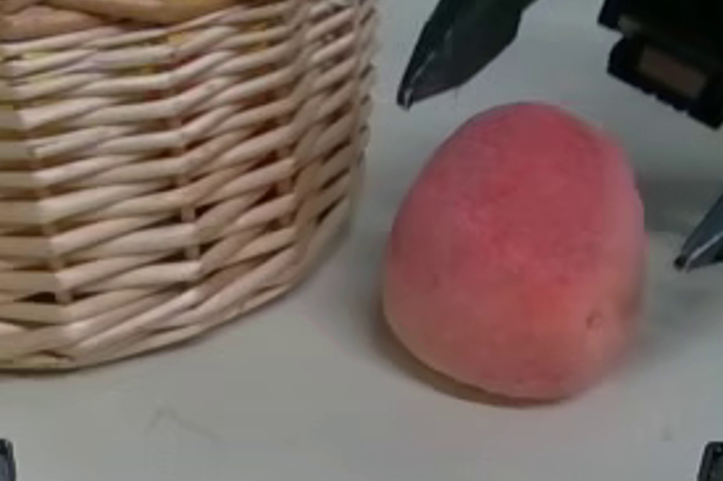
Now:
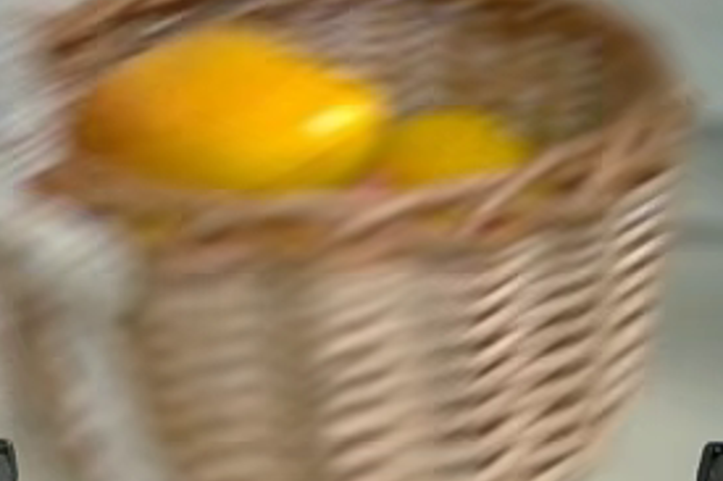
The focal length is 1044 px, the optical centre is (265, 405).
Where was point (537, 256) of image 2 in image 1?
[228, 30]
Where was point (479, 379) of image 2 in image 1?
[184, 161]
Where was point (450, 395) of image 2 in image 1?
[156, 178]
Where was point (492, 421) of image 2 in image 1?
[203, 208]
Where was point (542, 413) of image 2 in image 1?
[253, 203]
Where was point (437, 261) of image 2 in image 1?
[126, 29]
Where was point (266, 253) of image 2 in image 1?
out of view
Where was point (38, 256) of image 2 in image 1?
out of view
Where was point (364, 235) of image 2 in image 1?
out of view
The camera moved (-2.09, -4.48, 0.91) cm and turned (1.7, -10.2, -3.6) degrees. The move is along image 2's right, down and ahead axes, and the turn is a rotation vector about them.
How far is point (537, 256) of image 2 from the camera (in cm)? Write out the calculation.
Match in image 1: (228, 30)
Lens distortion: small
Without the rotation = (228, 30) rotated by (-1.7, 10.2, 3.6) degrees = (437, 65)
Shift in y = 65 - 256 = -191 px
Pixels from centre = 65 - 405 = -340 px
Depth = (focal length * move down - pixels from centre * move ahead) / shift = (1044 * (-4.48) - (-340) * 0.91) / (-191) = (-4677.12 - (-309.4)) / (-191) = -4367.72 / (-191) = 22.9 cm
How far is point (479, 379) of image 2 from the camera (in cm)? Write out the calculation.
Match in image 1: (184, 161)
Lens distortion: small
Without the rotation = (184, 161) rotated by (-1.7, 10.2, 3.6) degrees = (385, 194)
Shift in y = 194 - 379 = -185 px
Pixels from centre = 194 - 405 = -211 px
Depth = (focal length * move down - pixels from centre * move ahead) / shift = (1044 * (-4.48) - (-211) * 0.91) / (-185) = (-4677.12 - (-192.01)) / (-185) = -4485.11 / (-185) = 24.2 cm
